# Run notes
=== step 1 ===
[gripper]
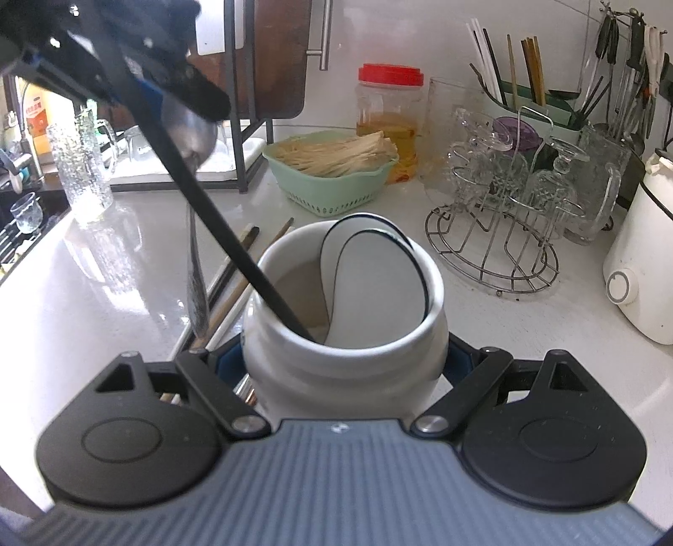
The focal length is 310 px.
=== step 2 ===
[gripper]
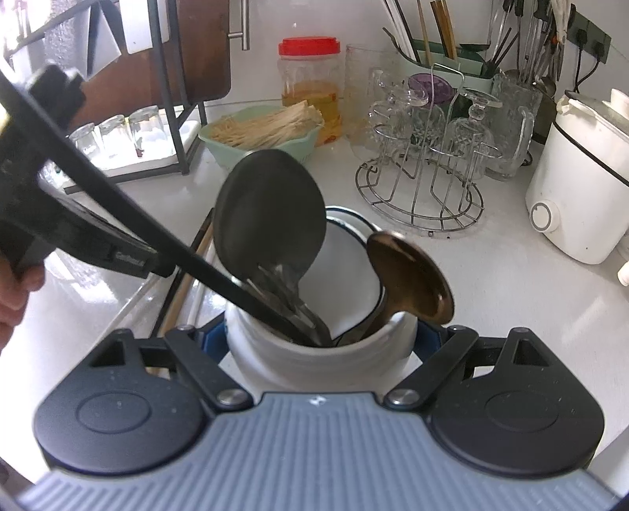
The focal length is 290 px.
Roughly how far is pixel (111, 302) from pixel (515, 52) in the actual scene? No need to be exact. 71 centimetres
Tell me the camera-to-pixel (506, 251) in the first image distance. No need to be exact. 31 centimetres
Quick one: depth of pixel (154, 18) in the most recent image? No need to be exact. 22 centimetres
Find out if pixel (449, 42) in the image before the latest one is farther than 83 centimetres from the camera No
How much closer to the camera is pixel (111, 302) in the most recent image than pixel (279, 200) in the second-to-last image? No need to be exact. 16 centimetres
